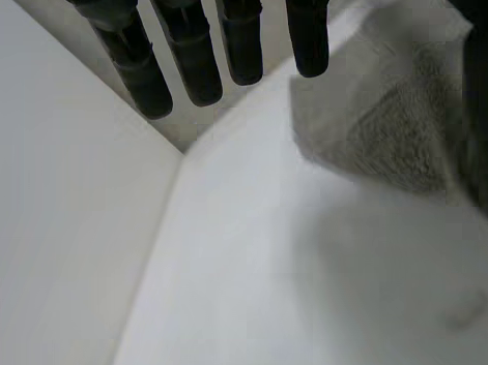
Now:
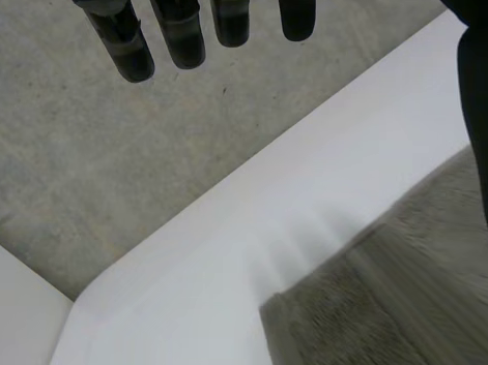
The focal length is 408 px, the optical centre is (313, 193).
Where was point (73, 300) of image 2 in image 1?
[183, 153]
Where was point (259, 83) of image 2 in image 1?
out of view
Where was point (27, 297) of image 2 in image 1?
[150, 143]
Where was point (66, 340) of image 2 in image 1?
[182, 175]
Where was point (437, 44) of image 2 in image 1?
out of view
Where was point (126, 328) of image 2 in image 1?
[229, 155]
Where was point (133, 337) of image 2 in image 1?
[234, 158]
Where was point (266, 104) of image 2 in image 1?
out of view
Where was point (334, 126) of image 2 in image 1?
out of view
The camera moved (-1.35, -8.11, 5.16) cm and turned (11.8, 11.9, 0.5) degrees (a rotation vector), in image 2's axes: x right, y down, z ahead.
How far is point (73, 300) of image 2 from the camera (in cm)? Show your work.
Same point in image 1: (183, 153)
Lens distortion: small
Without the rotation = (183, 153) rotated by (-11.8, -11.9, -0.5) degrees = (81, 240)
Shift in y = 240 - 300 = -60 px
Pixels from centre = 240 - 193 = 47 px
Depth = (focal length * move down - pixels from centre * move ahead) / shift = (408 * (-8.11) - 47 * 5.16) / (-60) = (-3308.88 - 242.52) / (-60) = -3551.4 / (-60) = 59.2 cm
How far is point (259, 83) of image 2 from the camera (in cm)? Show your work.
Same point in image 1: out of view, so can't triangulate
Depth ~ 58.0 cm
